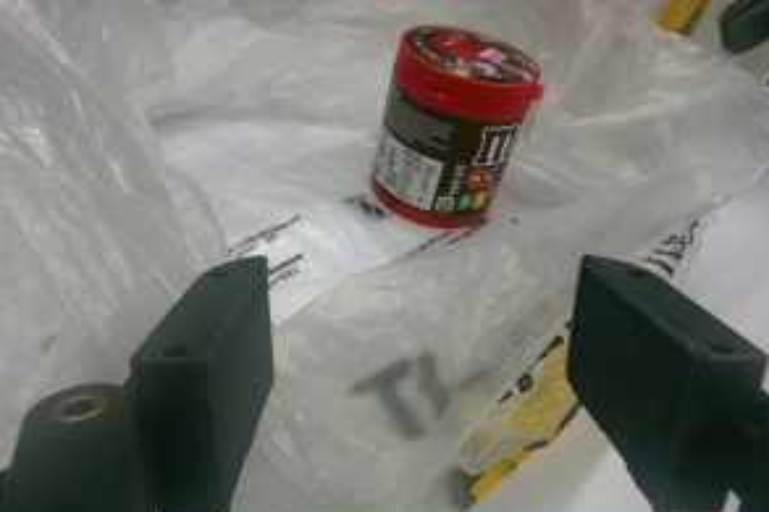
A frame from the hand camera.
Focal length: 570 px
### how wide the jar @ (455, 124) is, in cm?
About 6.0 cm.

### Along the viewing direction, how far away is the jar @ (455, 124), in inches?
About 9.5 in.

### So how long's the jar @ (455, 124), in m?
About 0.088 m.

